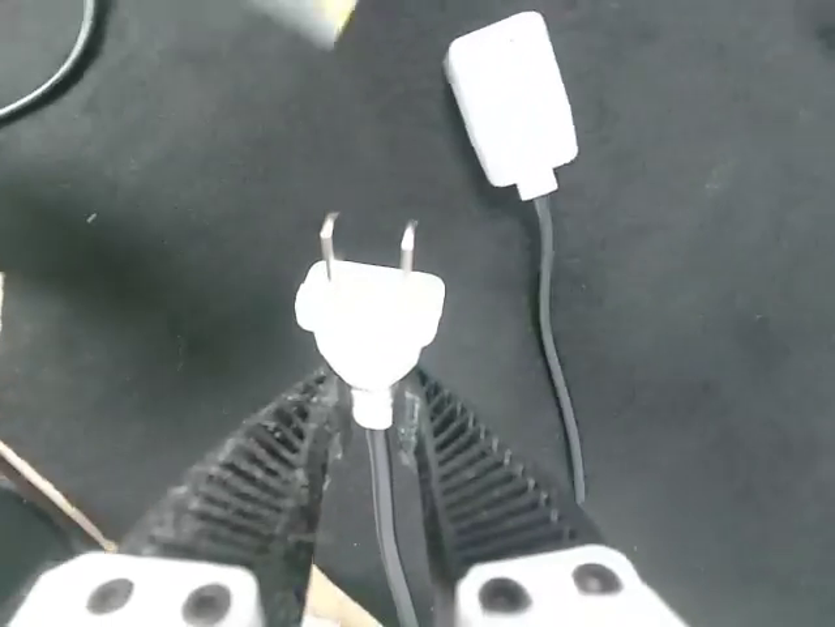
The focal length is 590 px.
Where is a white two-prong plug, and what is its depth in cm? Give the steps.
Position in the image: (372, 316)
Edge pixels: (299, 291), (431, 341)
Size in the image = √((431 − 299)² + (341 − 291)²) = 141 px
Actual size ≈ 2.8 cm
Distance = focal length × actual size / size in the image = 590 × 2.8 / 141 = 11.7 cm
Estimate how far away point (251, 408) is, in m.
0.235
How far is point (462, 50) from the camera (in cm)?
19.3
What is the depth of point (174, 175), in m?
0.214
